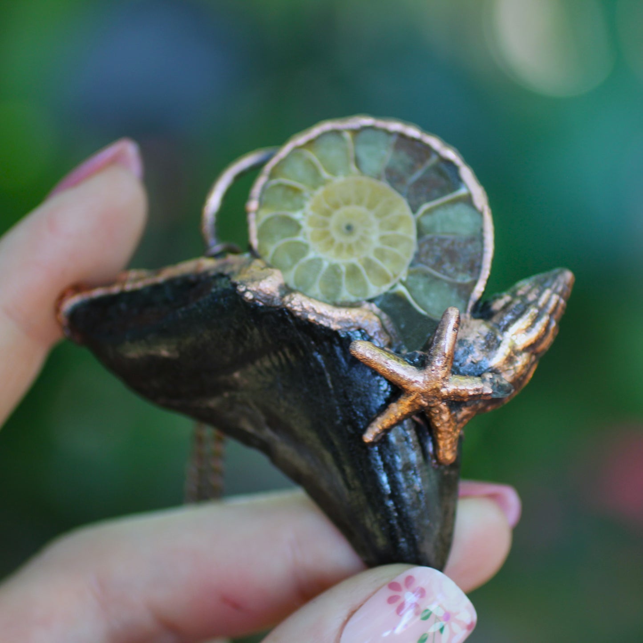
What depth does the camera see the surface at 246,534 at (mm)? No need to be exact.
142

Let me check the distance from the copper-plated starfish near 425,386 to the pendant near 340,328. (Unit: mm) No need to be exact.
12

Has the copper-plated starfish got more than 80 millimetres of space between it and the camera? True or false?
true

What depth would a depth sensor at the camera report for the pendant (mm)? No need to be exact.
117

